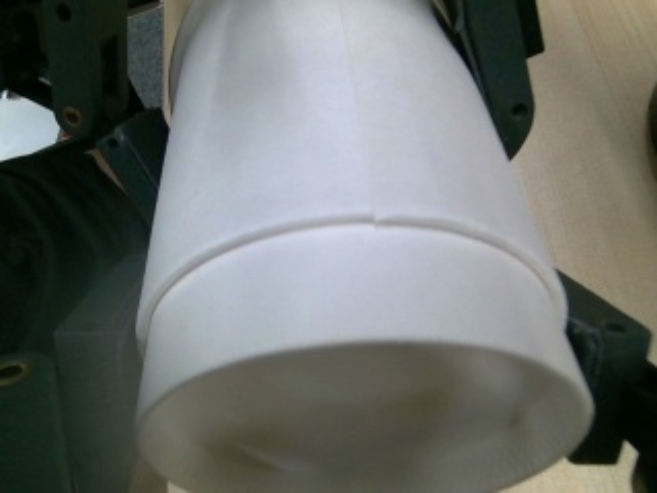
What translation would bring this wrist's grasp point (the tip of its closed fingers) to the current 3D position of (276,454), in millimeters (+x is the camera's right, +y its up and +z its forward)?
(-6, -24, -43)

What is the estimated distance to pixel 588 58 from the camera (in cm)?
18.7

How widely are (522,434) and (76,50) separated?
0.107m

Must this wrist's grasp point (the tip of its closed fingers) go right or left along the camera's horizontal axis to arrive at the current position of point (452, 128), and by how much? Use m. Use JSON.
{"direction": "right", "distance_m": 0.020}

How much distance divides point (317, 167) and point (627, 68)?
0.179 m

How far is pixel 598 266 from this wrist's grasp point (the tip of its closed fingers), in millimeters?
106

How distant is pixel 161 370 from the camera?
0.056 meters

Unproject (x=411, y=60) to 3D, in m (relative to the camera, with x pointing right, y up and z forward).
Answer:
(0.013, 0.029, 0.072)

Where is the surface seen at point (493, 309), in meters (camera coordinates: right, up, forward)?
(0.020, -0.008, 0.057)

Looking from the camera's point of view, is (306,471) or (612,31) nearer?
(306,471)

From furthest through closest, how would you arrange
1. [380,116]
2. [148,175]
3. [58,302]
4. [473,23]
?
[58,302] → [148,175] → [473,23] → [380,116]

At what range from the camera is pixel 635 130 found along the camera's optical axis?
0.174m

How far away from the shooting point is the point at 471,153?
68mm

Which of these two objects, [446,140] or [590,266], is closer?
[446,140]

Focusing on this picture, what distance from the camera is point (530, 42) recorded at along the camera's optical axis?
0.092 metres

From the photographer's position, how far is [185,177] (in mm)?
66

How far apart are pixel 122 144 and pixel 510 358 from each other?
3.62 inches

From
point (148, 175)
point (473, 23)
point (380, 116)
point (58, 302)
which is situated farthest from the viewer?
point (58, 302)

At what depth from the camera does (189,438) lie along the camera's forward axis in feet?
0.201

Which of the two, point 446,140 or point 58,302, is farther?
point 58,302

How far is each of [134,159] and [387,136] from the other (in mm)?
68

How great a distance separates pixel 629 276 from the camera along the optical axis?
0.522 ft

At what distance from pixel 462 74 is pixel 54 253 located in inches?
10.39

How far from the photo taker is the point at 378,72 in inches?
2.68

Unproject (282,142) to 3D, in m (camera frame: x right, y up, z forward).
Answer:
(-0.006, 0.014, 0.062)

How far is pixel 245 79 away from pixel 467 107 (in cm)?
3.6

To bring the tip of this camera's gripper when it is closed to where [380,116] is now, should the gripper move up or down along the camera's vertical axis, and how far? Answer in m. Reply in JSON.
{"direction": "up", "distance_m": 0.027}
